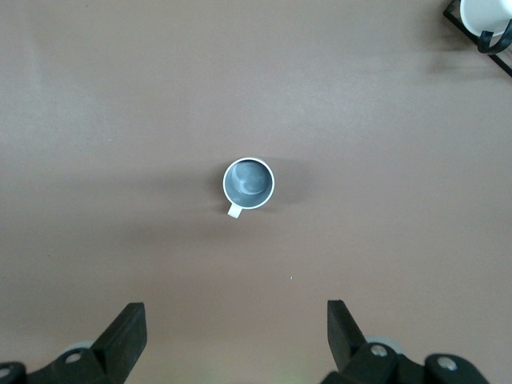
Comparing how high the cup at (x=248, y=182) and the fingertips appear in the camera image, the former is higher.
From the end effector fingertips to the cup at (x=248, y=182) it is 43.0 centimeters.
